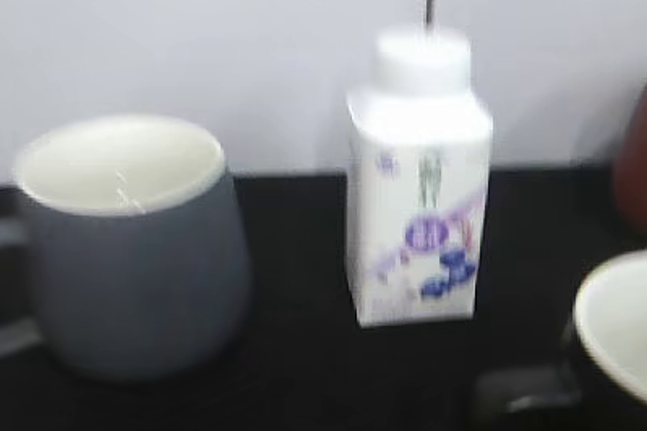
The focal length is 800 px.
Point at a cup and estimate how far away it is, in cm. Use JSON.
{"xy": [128, 227], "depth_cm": 28.2}
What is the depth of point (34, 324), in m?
0.32
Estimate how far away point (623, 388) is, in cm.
21.6
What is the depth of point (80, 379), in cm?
32.5
